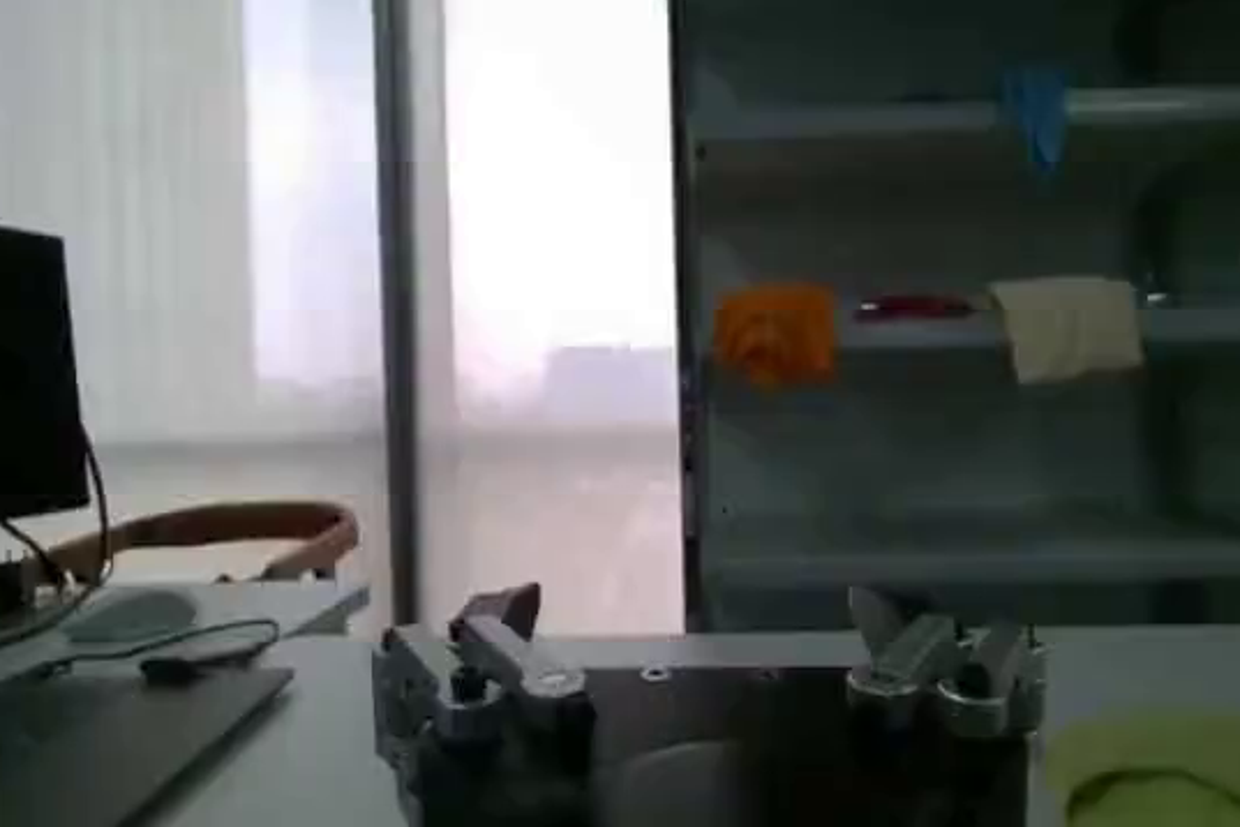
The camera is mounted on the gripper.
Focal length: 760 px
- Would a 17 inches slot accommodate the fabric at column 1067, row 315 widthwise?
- Yes.
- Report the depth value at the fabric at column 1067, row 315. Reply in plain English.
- From the lens, the fabric at column 1067, row 315 is about 1157 millimeters away.
